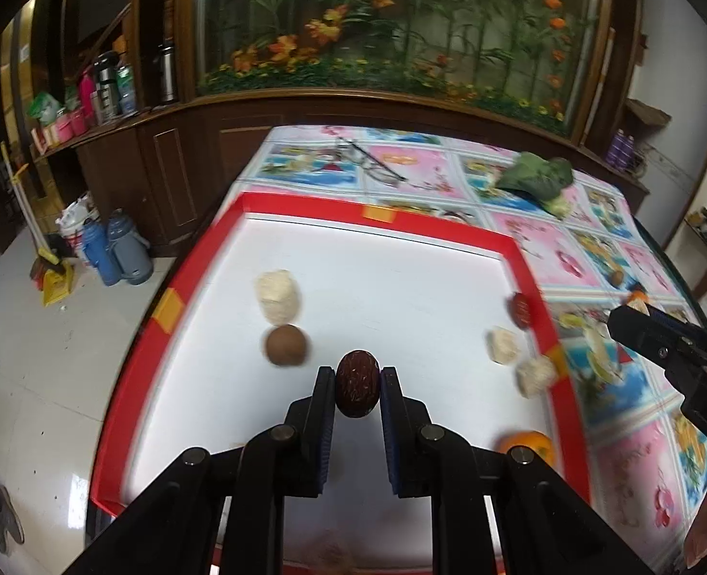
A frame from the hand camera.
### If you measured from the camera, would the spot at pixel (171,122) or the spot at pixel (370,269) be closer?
The spot at pixel (370,269) is the nearer one.

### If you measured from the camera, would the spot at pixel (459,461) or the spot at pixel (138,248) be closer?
The spot at pixel (459,461) is the nearer one.

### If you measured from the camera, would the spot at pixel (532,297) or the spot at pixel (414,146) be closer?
The spot at pixel (532,297) is the nearer one.

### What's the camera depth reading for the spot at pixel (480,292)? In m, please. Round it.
Depth: 0.22 metres.

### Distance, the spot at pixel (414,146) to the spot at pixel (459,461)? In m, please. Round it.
Roughly 0.44 metres.

